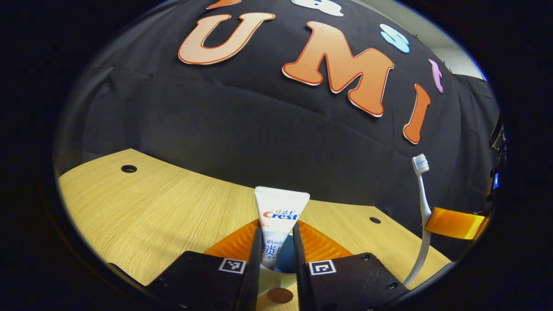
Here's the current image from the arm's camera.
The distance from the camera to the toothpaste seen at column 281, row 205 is 4.6 inches.
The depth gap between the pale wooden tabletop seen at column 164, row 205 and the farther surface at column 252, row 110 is 6.3 inches.
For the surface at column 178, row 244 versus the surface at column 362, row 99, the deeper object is the surface at column 362, row 99.
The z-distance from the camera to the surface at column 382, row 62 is 14.4 inches.
